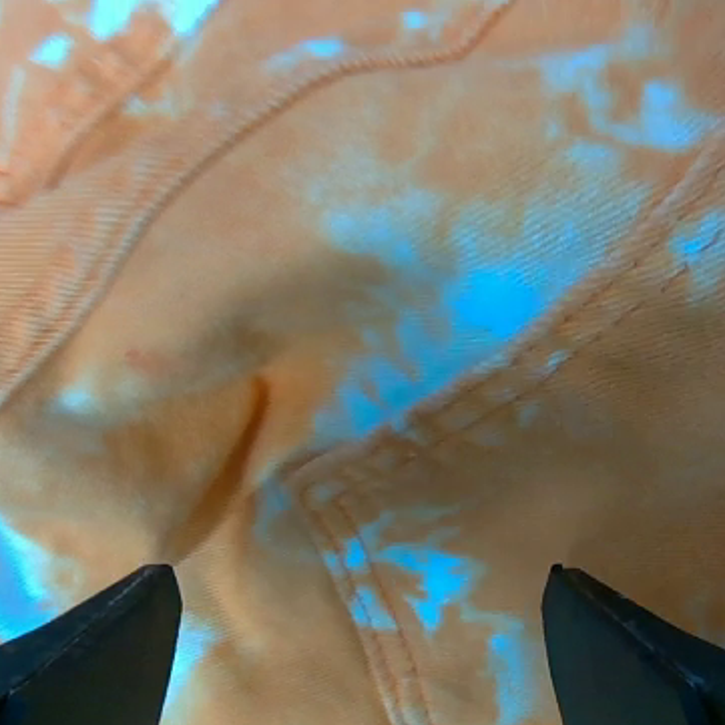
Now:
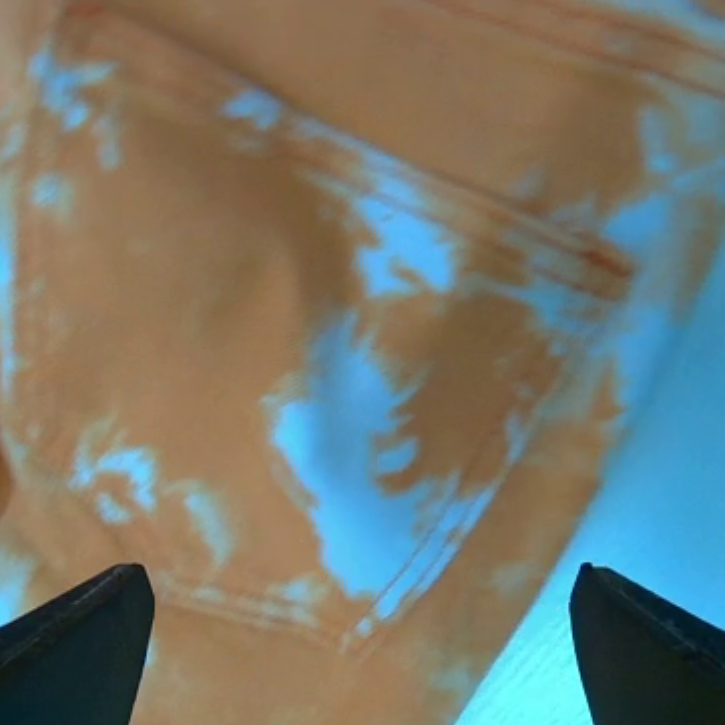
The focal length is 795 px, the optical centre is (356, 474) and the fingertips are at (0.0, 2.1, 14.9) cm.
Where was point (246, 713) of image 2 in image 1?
out of view
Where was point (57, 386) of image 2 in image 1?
[398, 457]
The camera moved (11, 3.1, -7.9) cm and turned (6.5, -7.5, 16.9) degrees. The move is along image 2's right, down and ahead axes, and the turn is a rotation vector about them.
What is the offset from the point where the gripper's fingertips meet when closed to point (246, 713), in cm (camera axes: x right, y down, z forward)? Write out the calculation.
Same point in image 1: out of view, so can't triangulate
Depth ≈ 24.5 cm
Right of the camera = (x - centre x) × depth / focal length = (246 - 356) × 24.5 / 795 = -3.4 cm
Down from the camera = (y - centre y) × depth / focal length = (713 - 474) × 24.5 / 795 = 7.4 cm
Offset = (right, down, depth) - fingertips = (-3.4, 7.4, 24.5) - (0.0, 2.1, 14.9) = (-3.4, 5.3, 9.6) cm
If I closed now, would that point be between the fingertips? no
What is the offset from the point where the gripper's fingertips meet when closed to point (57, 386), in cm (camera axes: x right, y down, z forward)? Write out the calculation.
Same point in image 1: (398, 457)
Lens distortion: small
Without the rotation = (398, 457) rotated by (-6.5, 7.5, -16.9) degrees = (509, 519)
Parallax in x = 509 - 57 = 452 px
Pixels from centre = 509 - 356 = 153 px
Depth = (focal length × move right - pixels from centre × move ahead) / parallax = (795 × 11 - 153 × (-7.9)) / 452 = (8745 - (-1208.7)) / 452 = 9953.7 / 452 = 22.0 cm
Right of the camera = (x - centre x) × depth / focal length = (57 - 356) × 22.0 / 795 = -8.3 cm
Down from the camera = (y - centre y) × depth / focal length = (386 - 474) × 22.0 / 795 = -2.4 cm
Offset = (right, down, depth) - fingertips = (-8.3, -2.4, 22.0) - (0.0, 2.1, 14.9) = (-8.3, -4.5, 7.1) cm
If I closed now, would that point be between the fingertips? no
